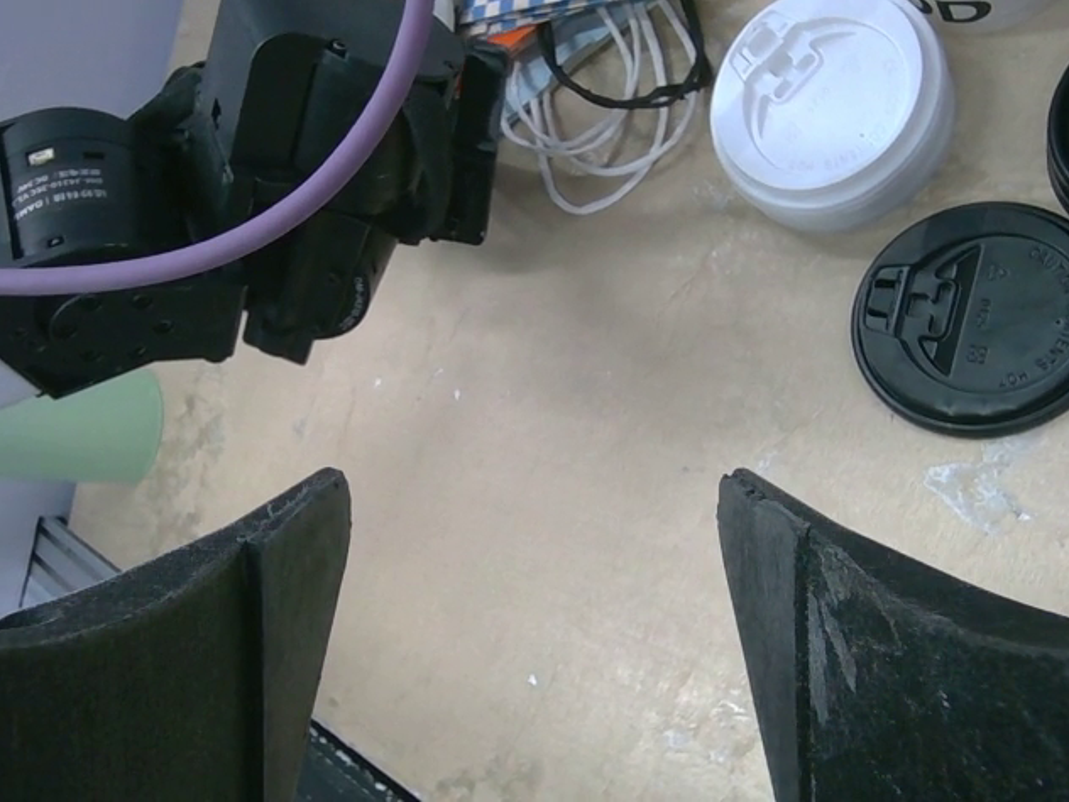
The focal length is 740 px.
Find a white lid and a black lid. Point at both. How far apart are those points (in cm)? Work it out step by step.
White lid: pixel (831, 102), depth ≈ 28.1 cm
Black lid: pixel (986, 312), depth ≈ 26.6 cm
Gap in the image plane ≈ 9.7 cm
Depth gap = 28.1 - 26.6 = 1.5 cm
Total distance = √(gap in the image plane² + depth gap²) = √(9.7² + 1.5²) = 9.8 cm
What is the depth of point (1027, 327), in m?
0.258
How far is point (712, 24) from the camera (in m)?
0.363
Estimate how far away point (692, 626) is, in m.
0.335
